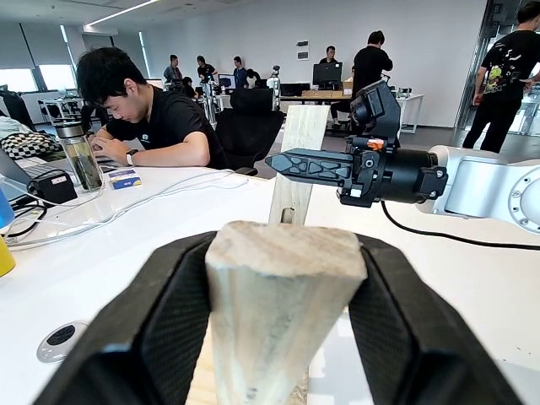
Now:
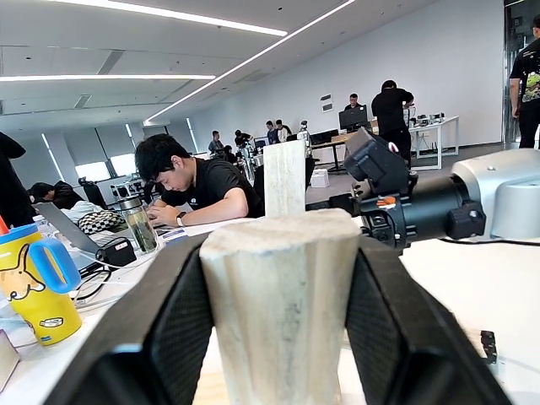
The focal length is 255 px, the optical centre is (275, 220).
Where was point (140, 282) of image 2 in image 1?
on the gripper
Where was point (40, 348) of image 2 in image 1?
out of view
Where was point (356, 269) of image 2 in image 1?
on the gripper
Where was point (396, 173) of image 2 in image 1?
moved
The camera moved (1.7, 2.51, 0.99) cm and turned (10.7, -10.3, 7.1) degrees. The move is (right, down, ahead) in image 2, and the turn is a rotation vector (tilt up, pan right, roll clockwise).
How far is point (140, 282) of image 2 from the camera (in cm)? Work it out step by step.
Match in image 1: it moves with the camera, so can't triangulate
Estimated depth ≈ 6.2 cm
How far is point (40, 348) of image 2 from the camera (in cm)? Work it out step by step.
Match in image 1: out of view, so can't triangulate
Estimated depth ≈ 35.0 cm
